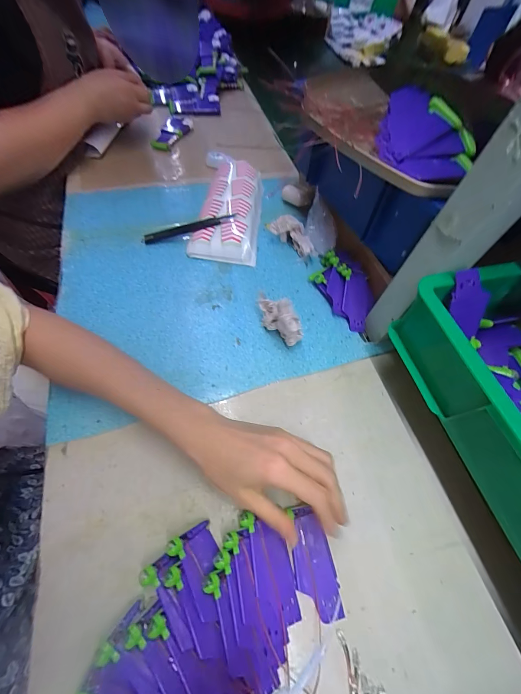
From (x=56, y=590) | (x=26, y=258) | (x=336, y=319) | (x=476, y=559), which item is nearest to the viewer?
(x=56, y=590)

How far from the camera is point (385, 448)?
1.091ft

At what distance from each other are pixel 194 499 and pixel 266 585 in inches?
3.87

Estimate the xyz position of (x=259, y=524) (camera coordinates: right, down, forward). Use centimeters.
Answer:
(-0.1, 17.0, 27.7)

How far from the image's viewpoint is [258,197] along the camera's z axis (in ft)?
1.657

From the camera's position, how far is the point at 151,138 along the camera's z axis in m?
0.597

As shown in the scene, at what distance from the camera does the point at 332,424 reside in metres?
0.343

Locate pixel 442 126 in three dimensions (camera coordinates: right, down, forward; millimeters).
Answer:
(190, -230, 301)

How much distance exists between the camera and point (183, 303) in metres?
0.409

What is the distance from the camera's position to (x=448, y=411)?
279mm

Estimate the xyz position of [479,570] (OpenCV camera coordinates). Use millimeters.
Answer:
(214, 219, 283)

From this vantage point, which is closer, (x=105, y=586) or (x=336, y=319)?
(x=105, y=586)

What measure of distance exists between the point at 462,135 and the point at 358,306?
20.9 centimetres

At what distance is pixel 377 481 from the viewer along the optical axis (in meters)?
0.314

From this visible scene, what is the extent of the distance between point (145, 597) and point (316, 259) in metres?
0.453

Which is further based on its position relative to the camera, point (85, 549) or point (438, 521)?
point (438, 521)

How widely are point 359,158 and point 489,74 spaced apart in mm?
346

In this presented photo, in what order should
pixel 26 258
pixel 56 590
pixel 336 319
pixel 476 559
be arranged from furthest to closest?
pixel 26 258 > pixel 336 319 > pixel 476 559 > pixel 56 590

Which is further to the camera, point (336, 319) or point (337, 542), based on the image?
point (336, 319)

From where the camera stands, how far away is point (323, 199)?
443 millimetres

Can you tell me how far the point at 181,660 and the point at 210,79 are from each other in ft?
3.235

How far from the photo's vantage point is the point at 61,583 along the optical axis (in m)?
0.250

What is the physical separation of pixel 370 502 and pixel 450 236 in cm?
27.2
